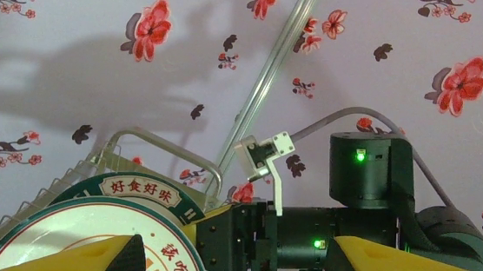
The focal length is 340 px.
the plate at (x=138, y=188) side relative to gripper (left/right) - Left.
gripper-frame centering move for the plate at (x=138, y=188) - Left: 9.5 centimetres, down: 14.1 centimetres.
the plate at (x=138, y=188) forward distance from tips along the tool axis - 18.6 centimetres.
